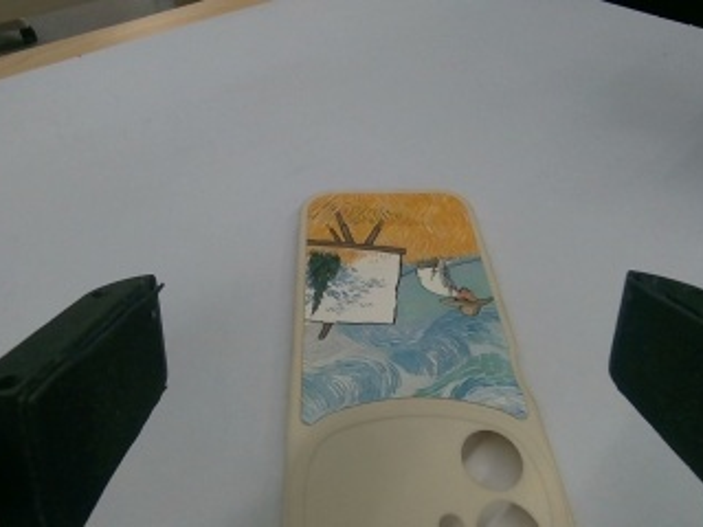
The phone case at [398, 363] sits 16.5 cm from the camera.
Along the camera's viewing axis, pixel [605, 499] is 14.8 cm out.
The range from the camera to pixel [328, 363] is 16.5 cm.
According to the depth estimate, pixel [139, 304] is 7.9 cm from the camera.
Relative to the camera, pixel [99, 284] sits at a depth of 20.2 cm.
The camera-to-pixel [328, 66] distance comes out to 33.9 cm.
